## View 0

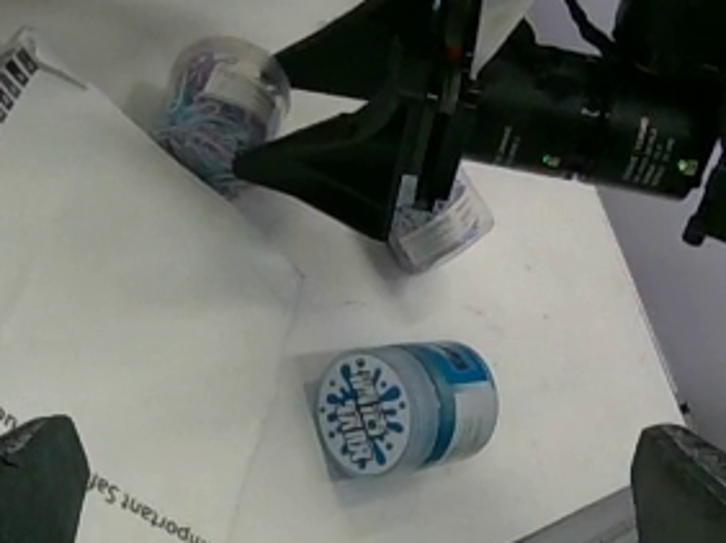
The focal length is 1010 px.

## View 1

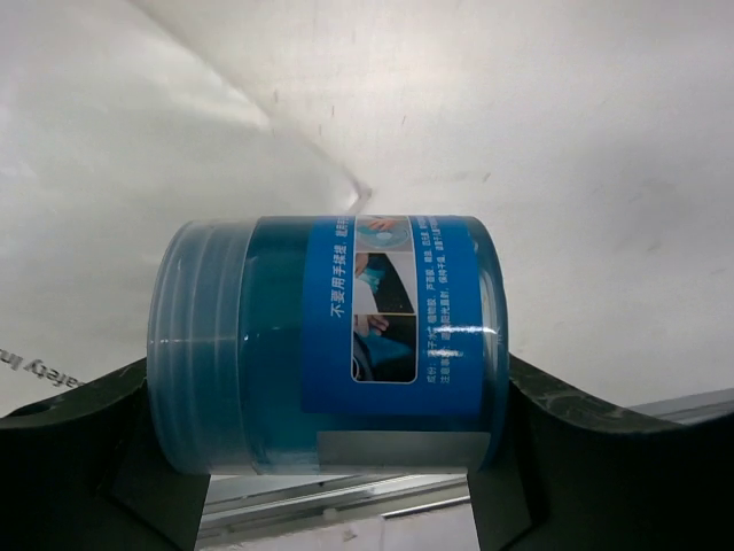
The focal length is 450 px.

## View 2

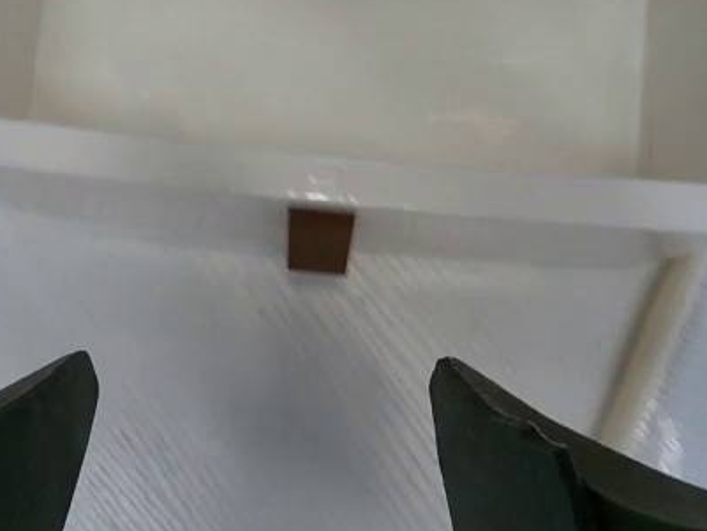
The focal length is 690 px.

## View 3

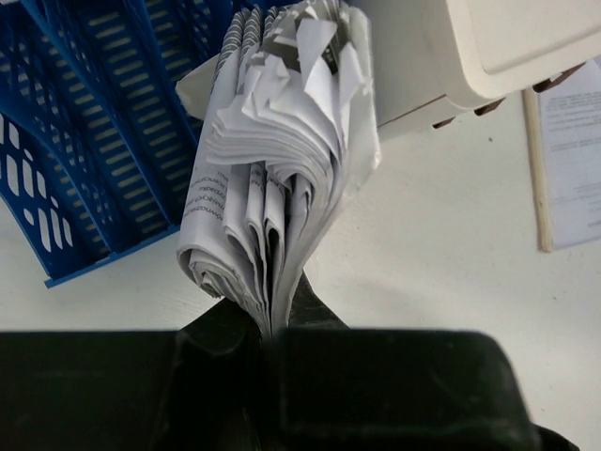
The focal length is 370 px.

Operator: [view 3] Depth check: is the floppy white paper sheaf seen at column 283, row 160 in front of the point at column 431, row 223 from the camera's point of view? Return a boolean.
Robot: True
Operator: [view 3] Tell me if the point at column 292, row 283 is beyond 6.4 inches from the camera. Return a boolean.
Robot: False
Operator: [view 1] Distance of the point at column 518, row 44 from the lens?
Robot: About 9.0 inches
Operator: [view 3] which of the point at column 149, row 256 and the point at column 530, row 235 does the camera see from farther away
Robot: The point at column 530, row 235
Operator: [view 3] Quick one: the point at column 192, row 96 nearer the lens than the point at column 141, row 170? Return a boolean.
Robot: True
